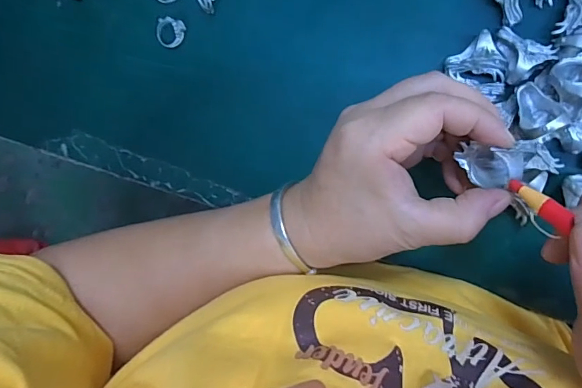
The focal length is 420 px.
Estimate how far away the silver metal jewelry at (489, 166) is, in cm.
20.2
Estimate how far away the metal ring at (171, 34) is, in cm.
30.7
